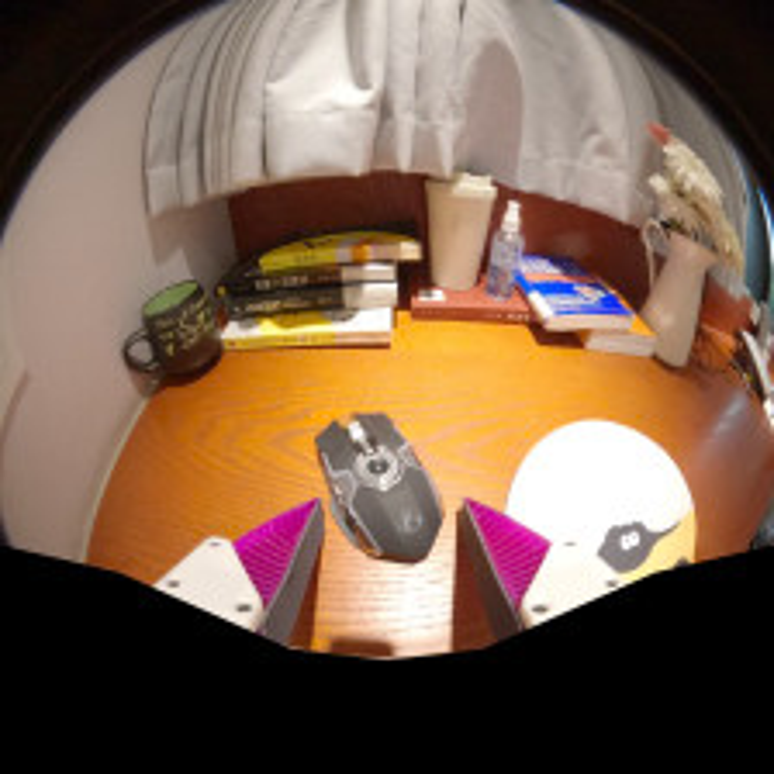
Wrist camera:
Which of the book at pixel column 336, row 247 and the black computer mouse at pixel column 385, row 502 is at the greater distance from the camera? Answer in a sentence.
Comparing the book at pixel column 336, row 247 with the black computer mouse at pixel column 385, row 502, the object at greater depth is the book.

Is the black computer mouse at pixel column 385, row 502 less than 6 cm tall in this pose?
Yep

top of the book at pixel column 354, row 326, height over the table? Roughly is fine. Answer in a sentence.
The top of the book at pixel column 354, row 326 is 3 cm above the table.

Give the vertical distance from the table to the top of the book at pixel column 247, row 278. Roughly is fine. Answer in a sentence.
The top of the book at pixel column 247, row 278 is 7 cm above the table.

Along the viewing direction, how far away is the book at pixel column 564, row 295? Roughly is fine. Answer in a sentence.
In this image, the depth of the book at pixel column 564, row 295 is roughly 35 cm.

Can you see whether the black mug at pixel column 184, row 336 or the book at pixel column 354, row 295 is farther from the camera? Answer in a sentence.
As for the black mug at pixel column 184, row 336 and the book at pixel column 354, row 295, the farther away is the book.

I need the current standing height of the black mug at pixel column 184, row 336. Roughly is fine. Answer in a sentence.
The black mug at pixel column 184, row 336 stands 10 cm high.

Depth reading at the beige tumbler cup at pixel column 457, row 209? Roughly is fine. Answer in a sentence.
The depth of the beige tumbler cup at pixel column 457, row 209 is 31 cm.

